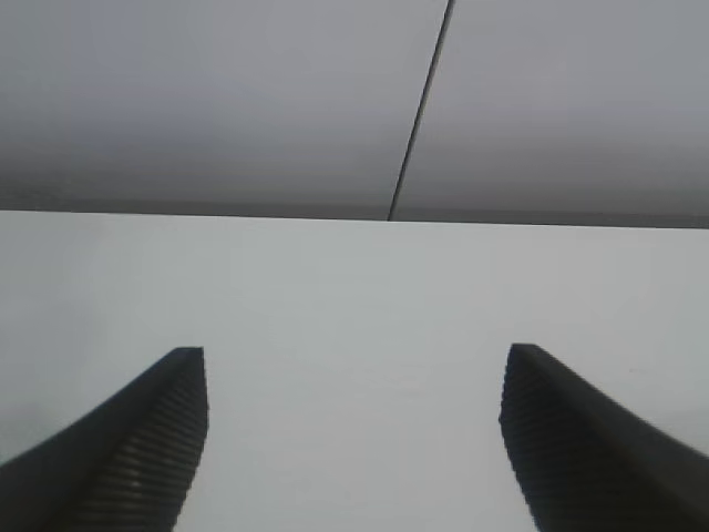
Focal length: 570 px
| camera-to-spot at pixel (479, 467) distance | 31.9 cm |
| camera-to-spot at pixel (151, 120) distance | 43.5 cm |
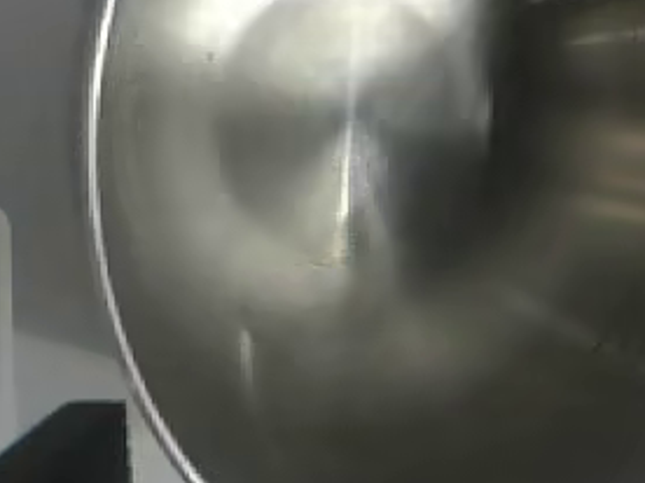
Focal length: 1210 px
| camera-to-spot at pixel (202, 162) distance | 33.6 cm |
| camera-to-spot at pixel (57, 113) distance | 31.4 cm |
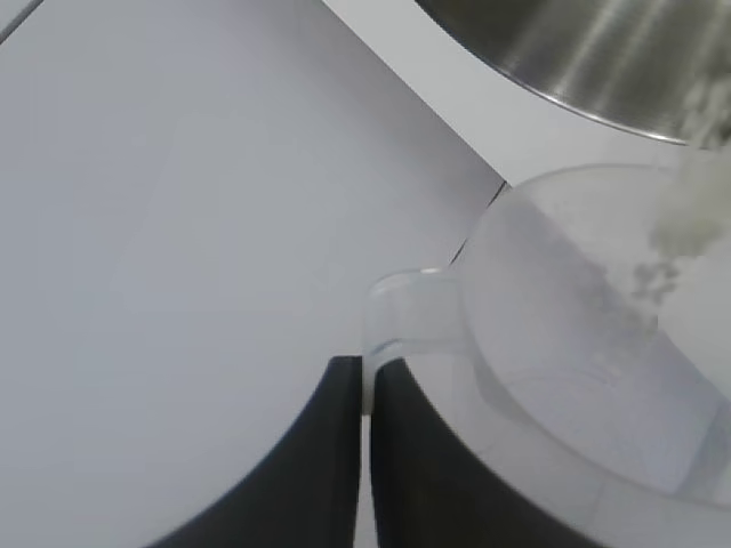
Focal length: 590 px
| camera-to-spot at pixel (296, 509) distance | 6.8 cm |
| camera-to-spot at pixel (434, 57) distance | 41.9 cm |
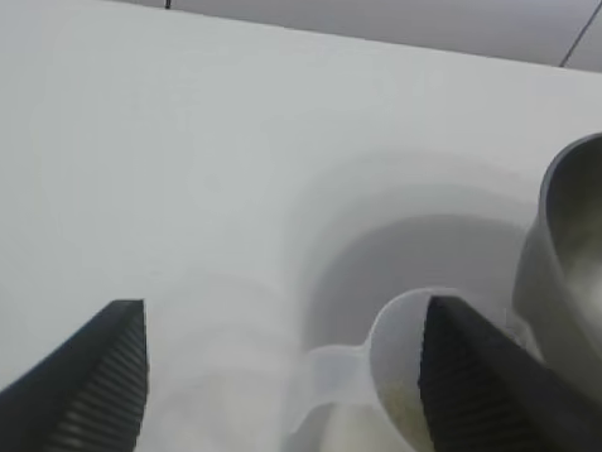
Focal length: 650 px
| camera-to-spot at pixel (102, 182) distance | 32.2 cm |
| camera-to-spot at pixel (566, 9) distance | 58.6 cm |
